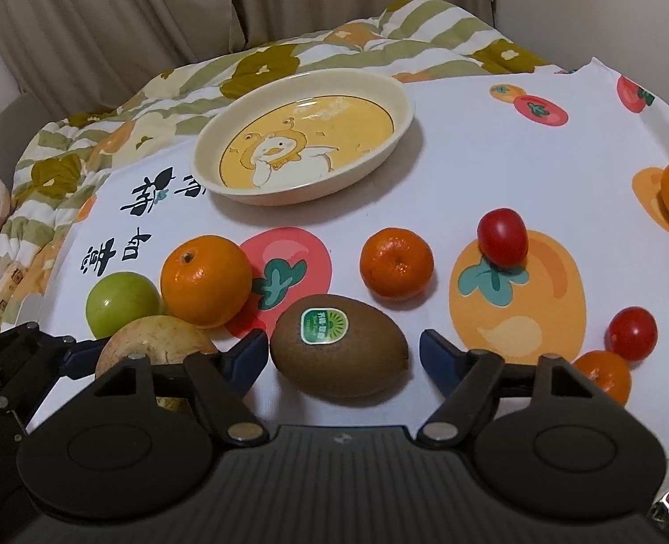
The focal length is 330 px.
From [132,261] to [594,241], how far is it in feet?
1.192

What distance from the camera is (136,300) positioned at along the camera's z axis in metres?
0.178

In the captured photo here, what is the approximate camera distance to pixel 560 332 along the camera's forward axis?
150 millimetres

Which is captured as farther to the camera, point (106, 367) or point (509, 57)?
point (509, 57)

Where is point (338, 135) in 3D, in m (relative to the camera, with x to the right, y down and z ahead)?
(0.003, -0.120, 0.276)

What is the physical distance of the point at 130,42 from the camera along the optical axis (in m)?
0.909

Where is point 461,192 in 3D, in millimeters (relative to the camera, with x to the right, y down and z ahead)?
(91, -56, 219)

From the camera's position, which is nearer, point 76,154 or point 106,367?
point 106,367

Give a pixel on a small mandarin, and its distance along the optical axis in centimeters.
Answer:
(396, 262), 16.4 centimeters

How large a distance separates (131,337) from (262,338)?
0.212 ft

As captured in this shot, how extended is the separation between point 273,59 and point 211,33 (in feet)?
1.248

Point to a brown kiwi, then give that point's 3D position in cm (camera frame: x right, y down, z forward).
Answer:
(340,346), at (0.2, 2.8, 12.3)

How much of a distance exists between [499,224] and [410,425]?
0.386ft

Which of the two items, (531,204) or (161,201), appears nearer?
(531,204)

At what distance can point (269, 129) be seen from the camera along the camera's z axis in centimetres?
30.8

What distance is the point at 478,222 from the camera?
18.4 cm

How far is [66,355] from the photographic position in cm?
12.3

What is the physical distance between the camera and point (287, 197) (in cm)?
21.5

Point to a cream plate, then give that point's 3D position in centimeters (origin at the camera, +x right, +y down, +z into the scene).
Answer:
(406, 112), at (5.6, -12.4, 23.4)

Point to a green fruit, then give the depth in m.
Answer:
(122,303), 0.172 m

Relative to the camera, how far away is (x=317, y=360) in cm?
12.3
